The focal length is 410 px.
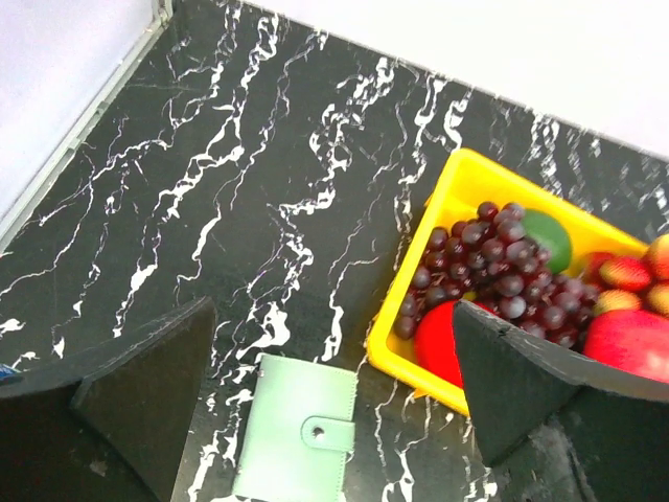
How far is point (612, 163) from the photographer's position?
1.851ft

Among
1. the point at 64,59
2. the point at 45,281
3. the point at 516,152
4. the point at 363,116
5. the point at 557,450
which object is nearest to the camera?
the point at 557,450

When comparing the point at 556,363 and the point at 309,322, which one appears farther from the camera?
the point at 309,322

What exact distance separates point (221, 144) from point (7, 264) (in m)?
0.219

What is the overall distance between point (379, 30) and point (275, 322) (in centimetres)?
41.5

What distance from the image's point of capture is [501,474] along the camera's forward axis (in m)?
0.104

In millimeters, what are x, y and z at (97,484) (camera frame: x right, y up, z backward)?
(-46, -45, -79)

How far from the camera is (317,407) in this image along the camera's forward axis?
0.327 meters

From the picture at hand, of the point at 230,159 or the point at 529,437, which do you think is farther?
the point at 230,159

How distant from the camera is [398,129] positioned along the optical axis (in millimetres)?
502

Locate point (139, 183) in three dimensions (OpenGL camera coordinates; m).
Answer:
(-0.191, 0.069, -0.394)

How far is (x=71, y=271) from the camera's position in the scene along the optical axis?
13.56 inches

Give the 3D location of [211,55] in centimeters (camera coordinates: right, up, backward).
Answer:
(-15.0, 24.0, -48.9)

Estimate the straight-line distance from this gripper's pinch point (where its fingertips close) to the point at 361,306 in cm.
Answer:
24.3

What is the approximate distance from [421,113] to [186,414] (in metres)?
0.488

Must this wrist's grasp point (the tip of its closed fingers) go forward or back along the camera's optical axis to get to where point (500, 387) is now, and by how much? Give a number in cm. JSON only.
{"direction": "back", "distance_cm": 4.5}

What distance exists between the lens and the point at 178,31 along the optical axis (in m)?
0.494

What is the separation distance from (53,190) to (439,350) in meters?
0.372

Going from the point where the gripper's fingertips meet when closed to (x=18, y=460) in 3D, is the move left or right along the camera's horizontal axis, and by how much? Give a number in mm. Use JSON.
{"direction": "left", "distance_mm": 46}

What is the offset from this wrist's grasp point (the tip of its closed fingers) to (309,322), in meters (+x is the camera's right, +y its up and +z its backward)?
(-0.022, -0.042, -0.222)

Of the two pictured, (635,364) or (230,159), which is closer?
(635,364)

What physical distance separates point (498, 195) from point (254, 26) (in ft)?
1.235

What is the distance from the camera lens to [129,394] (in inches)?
3.49

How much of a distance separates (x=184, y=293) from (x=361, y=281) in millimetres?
163

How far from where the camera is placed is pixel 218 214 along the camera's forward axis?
398 mm

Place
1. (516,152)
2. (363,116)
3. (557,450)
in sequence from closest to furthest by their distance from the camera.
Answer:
(557,450)
(363,116)
(516,152)

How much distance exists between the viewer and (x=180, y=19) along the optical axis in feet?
1.658
